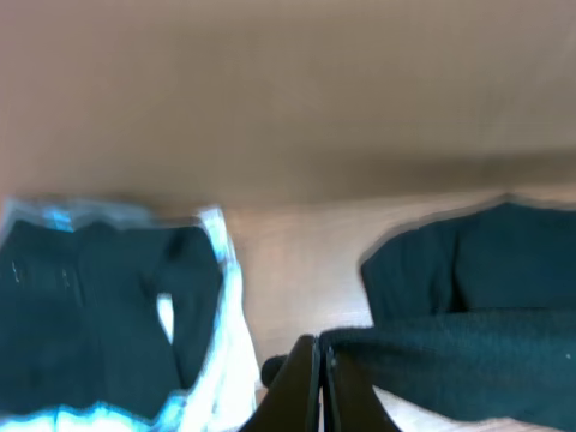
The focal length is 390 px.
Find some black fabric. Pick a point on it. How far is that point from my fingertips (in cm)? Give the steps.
Where the fingertips would meet: at (320, 355), depth: about 9.5 cm
Black fabric: at (71, 348), depth: about 32.5 cm
Ahead = object depth - fingertip depth = 32.5 - 9.5 = 23.0 cm
Right of the fingertips: about -21.2 cm
Down from the fingertips: about 7.7 cm
Straight-line distance = sqrt(ahead^2 + right^2 + down^2) = sqrt(23.0^2 + (-21.2)^2 + 7.7^2) = 32.2 cm
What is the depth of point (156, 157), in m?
0.391
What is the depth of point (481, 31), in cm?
27.6
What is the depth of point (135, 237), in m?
0.358
